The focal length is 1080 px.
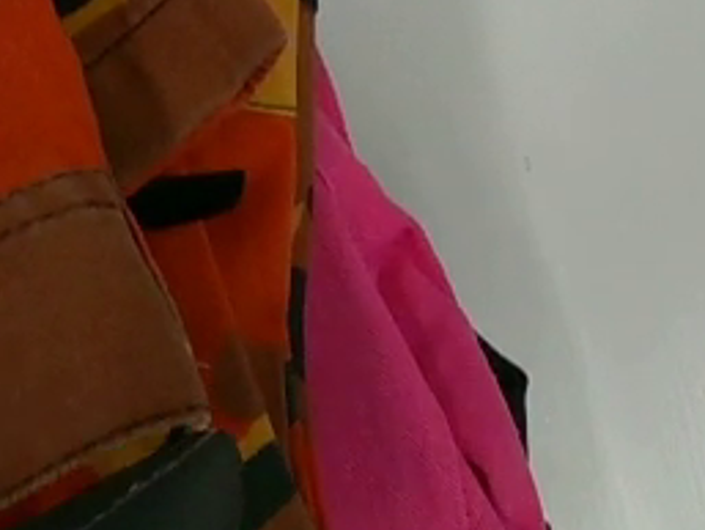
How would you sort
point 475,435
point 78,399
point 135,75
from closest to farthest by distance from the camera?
point 78,399, point 135,75, point 475,435

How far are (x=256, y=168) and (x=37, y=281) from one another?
0.228 ft

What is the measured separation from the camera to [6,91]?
0.626ft

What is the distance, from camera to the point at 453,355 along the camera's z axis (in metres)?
0.284

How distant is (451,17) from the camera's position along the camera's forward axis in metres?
0.446

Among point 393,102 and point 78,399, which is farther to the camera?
point 393,102

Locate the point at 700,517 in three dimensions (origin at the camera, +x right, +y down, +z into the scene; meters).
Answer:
(0.139, 0.101, 0.409)

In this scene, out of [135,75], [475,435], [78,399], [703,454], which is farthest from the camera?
[703,454]

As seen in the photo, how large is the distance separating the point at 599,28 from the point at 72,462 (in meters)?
0.339

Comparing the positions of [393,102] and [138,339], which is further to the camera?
[393,102]

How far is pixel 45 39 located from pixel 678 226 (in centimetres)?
30.1

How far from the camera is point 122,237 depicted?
0.182 metres

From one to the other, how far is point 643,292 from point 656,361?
2.9 centimetres

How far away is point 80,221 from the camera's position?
0.180 meters

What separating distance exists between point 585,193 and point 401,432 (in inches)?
7.98

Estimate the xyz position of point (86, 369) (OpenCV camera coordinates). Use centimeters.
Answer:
(-4.0, 1.6, 17.3)

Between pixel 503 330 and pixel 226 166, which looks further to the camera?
pixel 503 330

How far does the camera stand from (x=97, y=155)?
188mm

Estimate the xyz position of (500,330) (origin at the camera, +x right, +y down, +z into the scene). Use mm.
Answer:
(59, 26, 422)

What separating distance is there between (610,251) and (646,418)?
70 millimetres

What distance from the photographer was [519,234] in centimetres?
42.9

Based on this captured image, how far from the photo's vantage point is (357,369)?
0.863ft

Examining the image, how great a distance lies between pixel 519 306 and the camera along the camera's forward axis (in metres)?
0.424
